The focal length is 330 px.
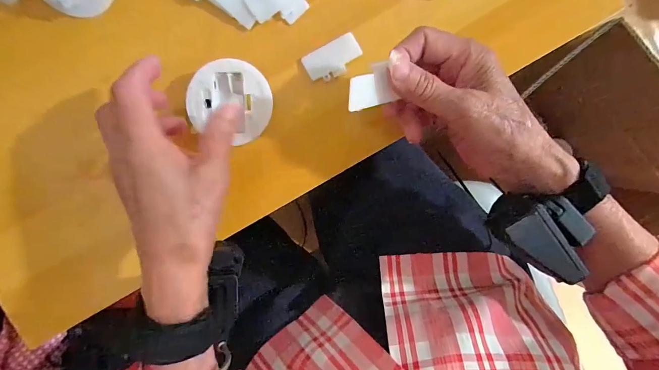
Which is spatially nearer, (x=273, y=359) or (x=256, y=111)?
(x=256, y=111)

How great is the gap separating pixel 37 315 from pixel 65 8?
271 mm

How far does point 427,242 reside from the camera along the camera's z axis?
32.0 cm

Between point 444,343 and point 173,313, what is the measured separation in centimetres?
18.6

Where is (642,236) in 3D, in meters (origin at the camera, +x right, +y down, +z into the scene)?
(0.203, 0.033, 0.217)

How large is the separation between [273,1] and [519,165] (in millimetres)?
225

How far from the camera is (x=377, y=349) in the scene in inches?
10.03

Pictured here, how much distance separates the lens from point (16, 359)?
416 millimetres

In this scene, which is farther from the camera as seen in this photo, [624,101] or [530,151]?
[624,101]

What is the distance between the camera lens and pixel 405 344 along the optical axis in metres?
0.250

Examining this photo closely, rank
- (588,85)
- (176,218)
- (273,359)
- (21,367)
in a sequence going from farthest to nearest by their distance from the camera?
(588,85) → (21,367) → (273,359) → (176,218)

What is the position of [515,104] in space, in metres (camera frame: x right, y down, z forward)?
(0.118, -0.051, 0.210)

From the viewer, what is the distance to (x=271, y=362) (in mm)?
296

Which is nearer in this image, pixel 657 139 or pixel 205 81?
pixel 205 81

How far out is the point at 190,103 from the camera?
0.266m

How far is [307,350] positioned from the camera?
0.281 m

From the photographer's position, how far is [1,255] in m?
0.293

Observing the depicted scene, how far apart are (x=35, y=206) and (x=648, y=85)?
2.801 feet

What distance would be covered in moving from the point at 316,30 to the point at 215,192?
16.8 cm

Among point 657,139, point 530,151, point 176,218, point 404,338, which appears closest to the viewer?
point 176,218

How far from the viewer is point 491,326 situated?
0.255 metres

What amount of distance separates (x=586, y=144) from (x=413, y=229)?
612 mm

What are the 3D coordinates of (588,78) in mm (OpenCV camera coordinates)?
(505, -208, 650)
